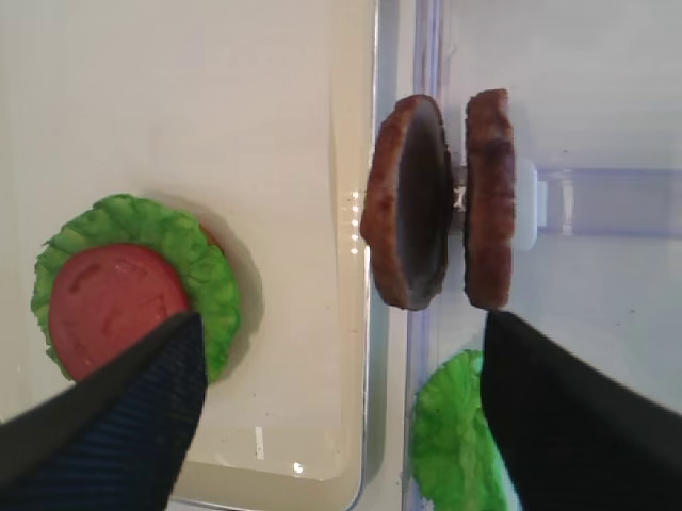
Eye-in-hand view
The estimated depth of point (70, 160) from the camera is 313 mm.
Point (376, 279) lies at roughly 197 mm from the camera.
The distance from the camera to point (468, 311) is 276 mm.
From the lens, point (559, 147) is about 260 mm away.
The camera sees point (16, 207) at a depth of 326 mm.
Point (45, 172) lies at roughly 318 mm from the camera.
